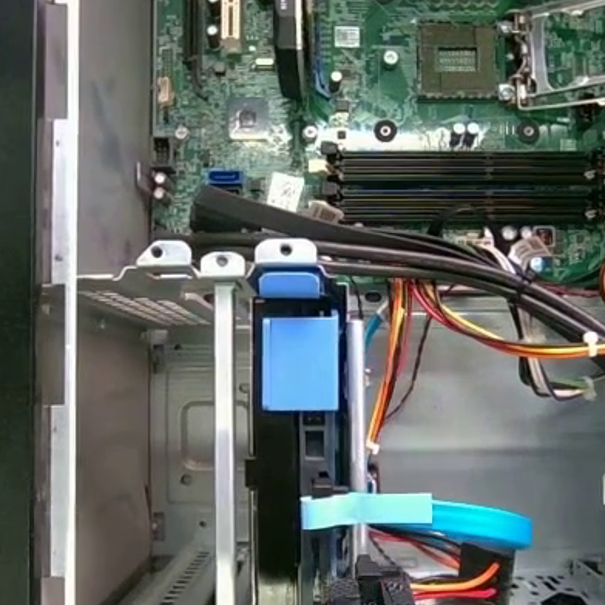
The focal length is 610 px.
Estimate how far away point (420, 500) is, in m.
0.16
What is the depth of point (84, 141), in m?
0.23
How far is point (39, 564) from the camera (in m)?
0.15
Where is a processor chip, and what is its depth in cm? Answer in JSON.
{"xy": [459, 54], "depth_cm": 31.7}
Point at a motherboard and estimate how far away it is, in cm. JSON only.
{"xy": [366, 105], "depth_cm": 31.6}
